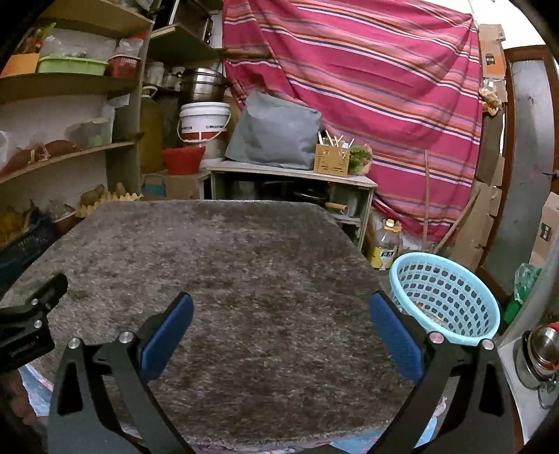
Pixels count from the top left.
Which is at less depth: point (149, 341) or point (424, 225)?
Point (149, 341)
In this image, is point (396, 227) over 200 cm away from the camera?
Nope
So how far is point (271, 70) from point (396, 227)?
117.5 cm
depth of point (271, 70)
102.0 cm
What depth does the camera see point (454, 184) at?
114.7 cm
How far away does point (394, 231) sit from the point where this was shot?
107.8 cm
